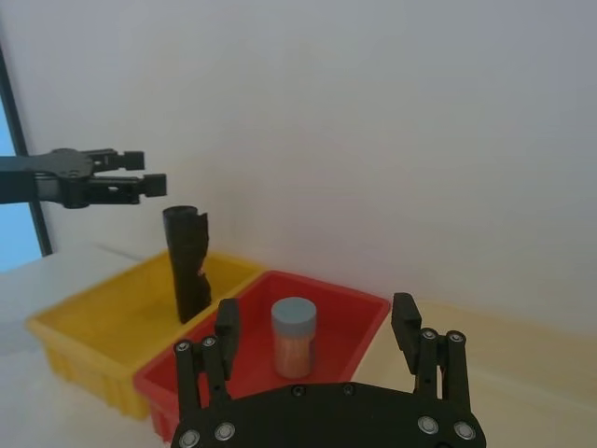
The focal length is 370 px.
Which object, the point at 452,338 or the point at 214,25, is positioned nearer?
the point at 452,338

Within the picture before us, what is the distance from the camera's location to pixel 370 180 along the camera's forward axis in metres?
0.451

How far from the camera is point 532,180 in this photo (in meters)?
0.365

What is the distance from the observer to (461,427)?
0.099m

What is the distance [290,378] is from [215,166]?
0.320 metres

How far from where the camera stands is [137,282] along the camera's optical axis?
53.7 centimetres

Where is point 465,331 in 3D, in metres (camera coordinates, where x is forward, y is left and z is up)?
(0.425, -0.193, -0.126)

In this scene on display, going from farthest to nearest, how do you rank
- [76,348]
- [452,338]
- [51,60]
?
[51,60]
[76,348]
[452,338]

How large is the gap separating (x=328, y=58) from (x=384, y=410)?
400mm

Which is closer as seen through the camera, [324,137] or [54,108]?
[324,137]

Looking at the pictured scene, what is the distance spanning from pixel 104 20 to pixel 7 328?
0.464 meters

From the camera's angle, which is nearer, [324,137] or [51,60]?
[324,137]

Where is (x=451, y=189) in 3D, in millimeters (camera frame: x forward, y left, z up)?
(408, -169, 38)

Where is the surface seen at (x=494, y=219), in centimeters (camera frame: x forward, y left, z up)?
(39.7, -21.1, 0.5)

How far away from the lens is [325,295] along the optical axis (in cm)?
48.6

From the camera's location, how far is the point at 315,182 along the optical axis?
48.8 cm

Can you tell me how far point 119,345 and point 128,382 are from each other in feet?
0.526

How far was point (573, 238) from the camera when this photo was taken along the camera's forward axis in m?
0.365

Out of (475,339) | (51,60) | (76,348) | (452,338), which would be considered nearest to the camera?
(452,338)

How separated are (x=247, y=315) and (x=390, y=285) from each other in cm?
19.3

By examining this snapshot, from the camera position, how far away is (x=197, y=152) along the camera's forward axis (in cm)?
56.0

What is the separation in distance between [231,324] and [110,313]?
0.433m

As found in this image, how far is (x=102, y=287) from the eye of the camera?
0.492 metres
